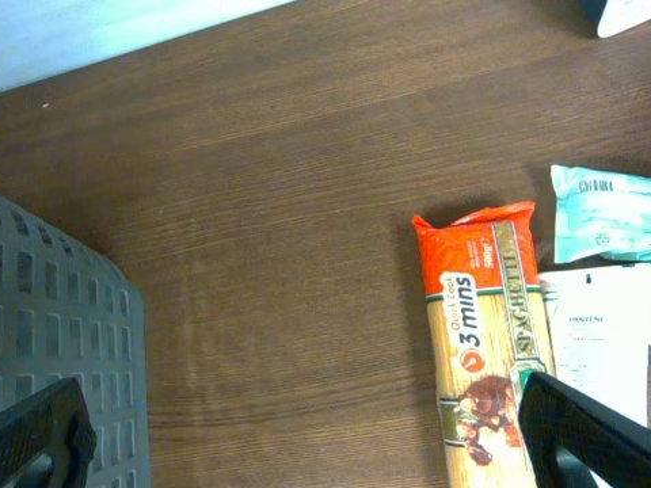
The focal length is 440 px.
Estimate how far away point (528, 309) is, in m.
0.32
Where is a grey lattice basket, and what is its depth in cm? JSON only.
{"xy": [8, 309], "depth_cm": 23.2}
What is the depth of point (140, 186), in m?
0.45
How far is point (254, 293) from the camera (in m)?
0.40
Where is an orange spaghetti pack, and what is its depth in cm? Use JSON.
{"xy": [484, 298], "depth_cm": 32.3}
